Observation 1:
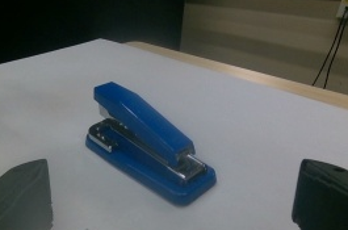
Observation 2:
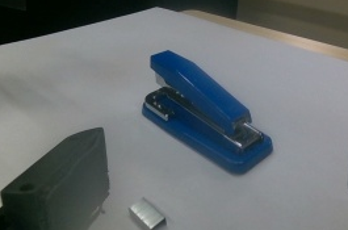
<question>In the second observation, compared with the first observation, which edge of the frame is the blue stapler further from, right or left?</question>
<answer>left</answer>
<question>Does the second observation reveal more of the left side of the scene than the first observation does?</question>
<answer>yes</answer>
